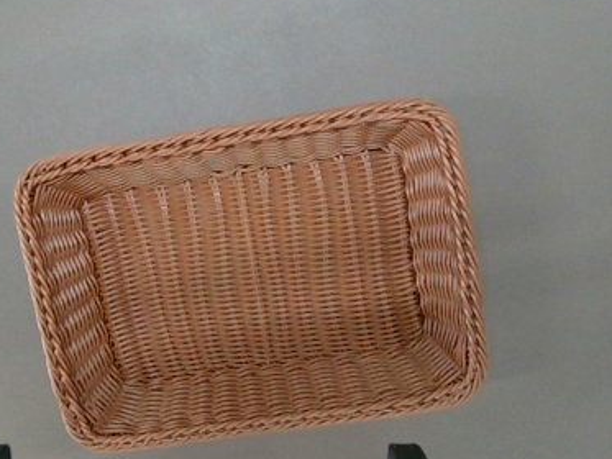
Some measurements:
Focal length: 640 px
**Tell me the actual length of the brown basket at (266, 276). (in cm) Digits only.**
34.0

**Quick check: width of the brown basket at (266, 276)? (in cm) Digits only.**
24.0

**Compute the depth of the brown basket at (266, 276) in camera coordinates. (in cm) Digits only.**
54.7

